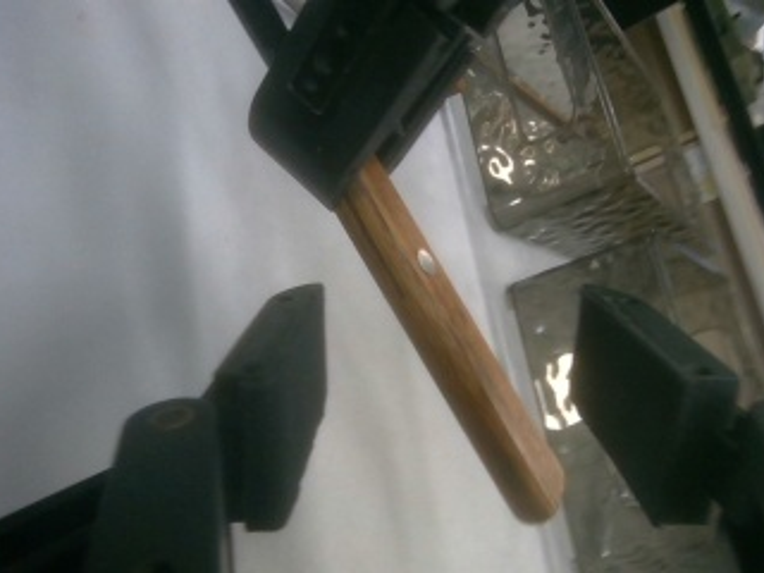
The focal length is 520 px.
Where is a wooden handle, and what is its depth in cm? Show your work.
Position in the image: (502, 433)
Edge pixels: (425, 360), (476, 329)
Span in pixels = √((476 − 425)² + (360 − 329)²) = 60 px
Actual span ≈ 1.3 cm
Depth = focal length × actual span / span in pixels = 520 × 1.3 / 60 = 11.3 cm
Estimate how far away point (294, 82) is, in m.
0.09
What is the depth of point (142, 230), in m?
0.13
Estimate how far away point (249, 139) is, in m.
0.17
